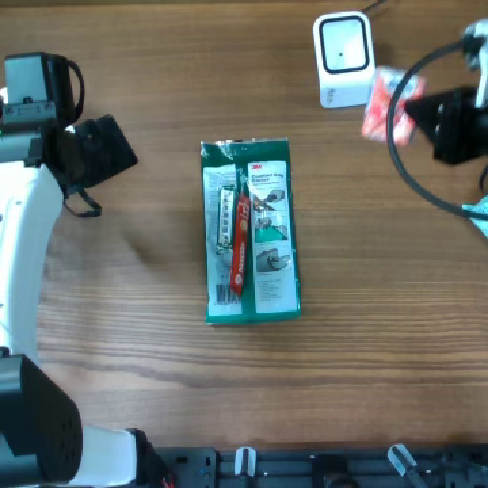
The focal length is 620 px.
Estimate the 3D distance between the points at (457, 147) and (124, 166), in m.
0.391
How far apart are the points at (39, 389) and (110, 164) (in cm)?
35.1
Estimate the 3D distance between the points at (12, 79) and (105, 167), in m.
0.157
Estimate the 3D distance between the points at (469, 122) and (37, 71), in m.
0.413
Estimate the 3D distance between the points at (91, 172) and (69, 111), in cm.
10.4
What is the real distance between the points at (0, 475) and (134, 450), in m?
0.254
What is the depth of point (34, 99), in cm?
58.5
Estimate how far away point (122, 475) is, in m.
0.651
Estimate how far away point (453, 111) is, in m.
0.583
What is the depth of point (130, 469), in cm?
66.7
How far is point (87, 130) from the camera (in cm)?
71.3
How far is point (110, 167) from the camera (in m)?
0.720
